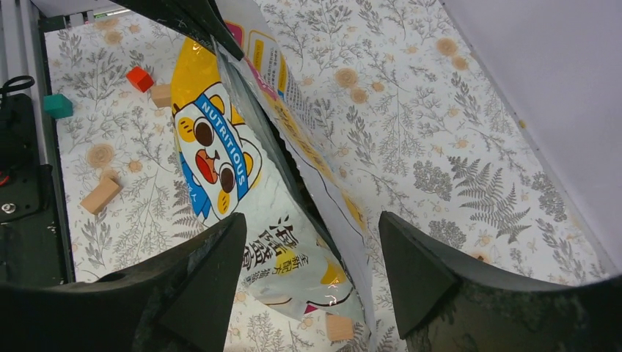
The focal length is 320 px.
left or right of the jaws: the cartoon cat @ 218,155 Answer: left
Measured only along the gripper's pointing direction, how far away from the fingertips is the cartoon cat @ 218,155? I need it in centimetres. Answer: 11.0
